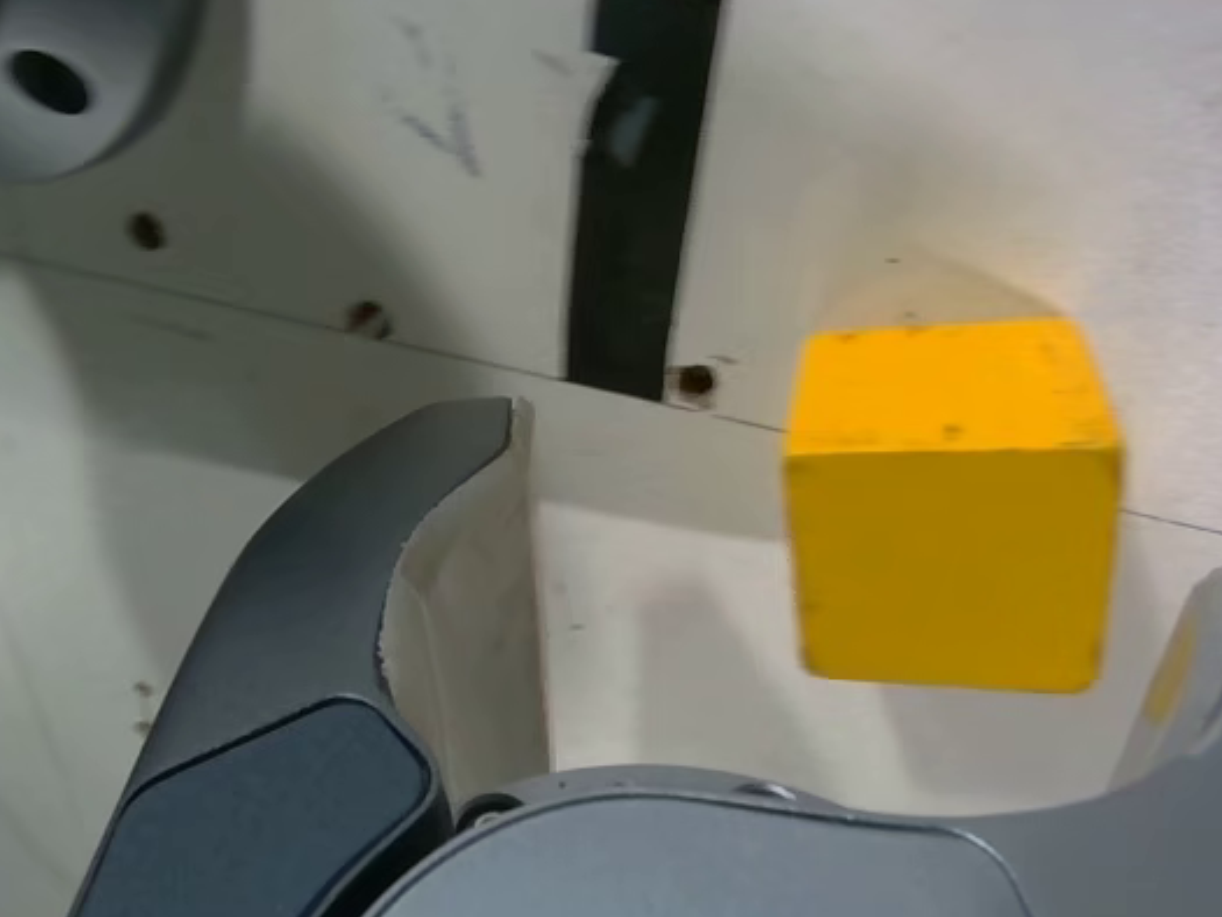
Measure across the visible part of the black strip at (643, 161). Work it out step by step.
True span ≈ 1.8 cm
Opposite edges: (583, 154), (694, 168)
Apparent span = √((694 − 583)² + (168 − 154)²) = 112 px
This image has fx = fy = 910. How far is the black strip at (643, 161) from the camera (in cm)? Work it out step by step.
Depth = focal length × true span ÷ apparent span = 910 × 1.8 ÷ 112 = 14.6 cm
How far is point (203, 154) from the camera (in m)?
0.172
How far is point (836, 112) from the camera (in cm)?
13.3
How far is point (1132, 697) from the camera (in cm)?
17.0
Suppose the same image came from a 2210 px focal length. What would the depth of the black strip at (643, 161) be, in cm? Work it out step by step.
Depth = focal length × true span ÷ apparent span = 2210 × 1.8 ÷ 112 = 35.5 cm
